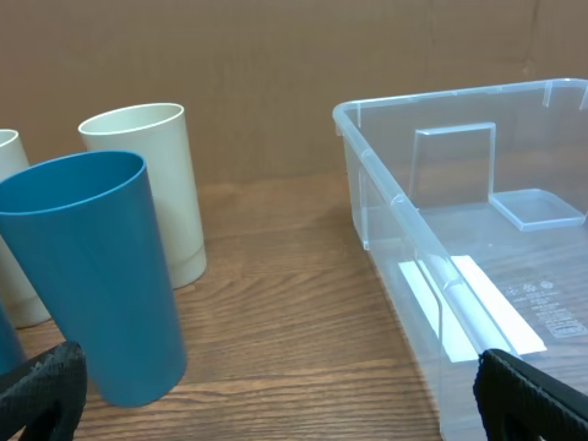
Hit the blue cup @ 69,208 from its left side, as seen in the image: would it move toward the picture's middle? Format: JSON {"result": "yes"}
To push the blue cup off the nearer of the photo's left and right edges, which side of it do I poke, right or left? Format: JSON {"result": "right"}
Which half of the photo would you search to find the part of the container @ 512,175, left or right? Format: JSON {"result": "right"}
